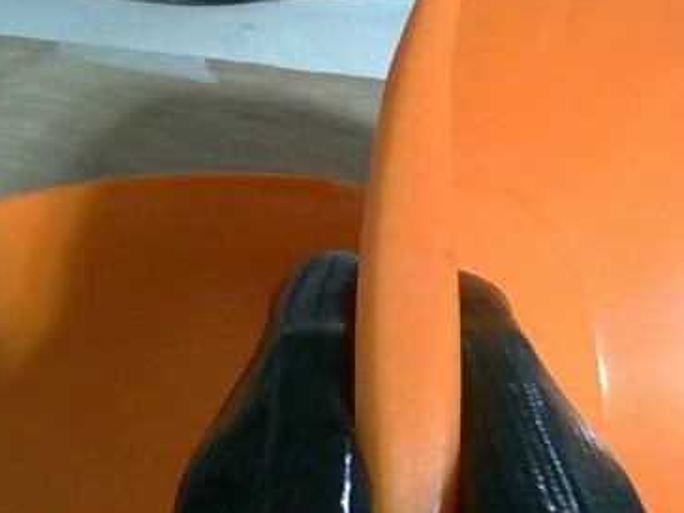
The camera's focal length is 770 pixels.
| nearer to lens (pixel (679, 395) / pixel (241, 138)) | pixel (679, 395) |
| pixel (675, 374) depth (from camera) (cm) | 19.1 |
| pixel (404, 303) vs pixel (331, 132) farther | pixel (331, 132) |
